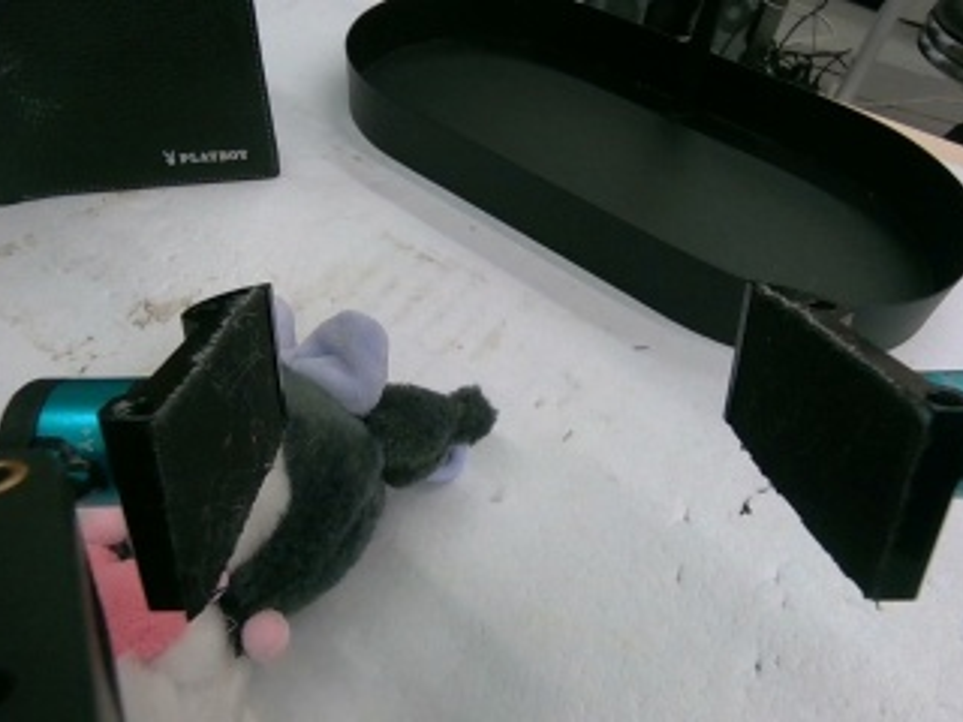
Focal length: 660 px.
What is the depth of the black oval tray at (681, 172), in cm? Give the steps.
Actual span ≈ 28.7 cm
Edge pixels: (346, 49), (947, 290)
Span in the image = √((947 - 346)² + (290 - 49)²) = 648 px
Depth = focal length · actual span / span in the image = 660 · 28.7 / 648 = 29.2 cm
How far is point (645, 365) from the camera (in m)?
0.231
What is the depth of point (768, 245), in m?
0.281
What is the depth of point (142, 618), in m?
0.115
